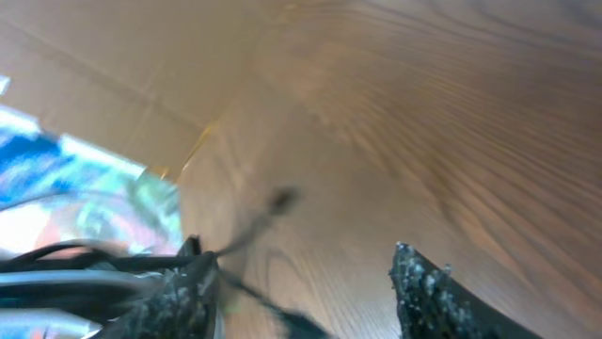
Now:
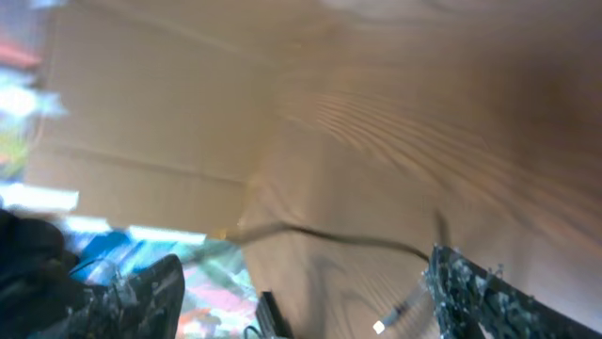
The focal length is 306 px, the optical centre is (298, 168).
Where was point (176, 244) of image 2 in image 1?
[109, 170]
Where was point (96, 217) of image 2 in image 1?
[25, 113]
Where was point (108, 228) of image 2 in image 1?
[37, 129]
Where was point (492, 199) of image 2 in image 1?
[428, 192]
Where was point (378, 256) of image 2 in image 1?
[313, 223]
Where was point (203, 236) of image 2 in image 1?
[142, 168]
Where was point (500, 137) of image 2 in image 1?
[452, 141]
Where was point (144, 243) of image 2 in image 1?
[74, 159]
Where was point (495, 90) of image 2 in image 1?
[461, 99]
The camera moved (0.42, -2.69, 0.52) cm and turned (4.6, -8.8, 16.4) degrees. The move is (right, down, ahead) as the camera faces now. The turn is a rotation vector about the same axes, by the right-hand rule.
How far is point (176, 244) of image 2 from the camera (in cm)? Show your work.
Match in image 1: (109, 170)
Lens distortion: small
Without the rotation = (109, 170) rotated by (-4.6, 8.8, -16.4) degrees = (178, 237)
Disparity in y = 237 − 244 = -7 px, too small to triangulate
Depth ≈ 98.4 cm
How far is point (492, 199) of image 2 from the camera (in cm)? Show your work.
Match in image 1: (428, 192)
Lens distortion: small
Without the rotation = (428, 192) rotated by (-4.6, 8.8, -16.4) degrees = (493, 171)
Disparity in y = 171 − 199 = -28 px
Pixels from centre = 171 − 168 = 3 px
Depth = (focal length × move down − pixels from centre × move ahead) / disparity = (306 × (-2.69) − 3 × 0.52) / (-28) = (-823.14 − 1.56) / (-28) = -824.7 / (-28) = 29.5 cm
